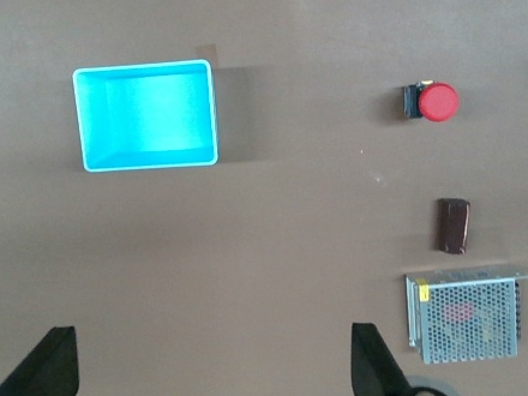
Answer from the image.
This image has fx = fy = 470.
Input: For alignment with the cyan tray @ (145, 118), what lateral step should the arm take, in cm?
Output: 11.0 centimeters to the left or so.
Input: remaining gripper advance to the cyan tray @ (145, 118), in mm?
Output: The cyan tray @ (145, 118): 400 millimeters.
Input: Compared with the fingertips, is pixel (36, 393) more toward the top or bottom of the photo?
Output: Pixel (36, 393) is nearer the bottom of the photo than the fingertips.
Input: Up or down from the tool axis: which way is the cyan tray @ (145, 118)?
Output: It's up in the gripper's frame.
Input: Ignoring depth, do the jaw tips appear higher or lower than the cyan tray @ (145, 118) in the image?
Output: The jaw tips are lower in the image.
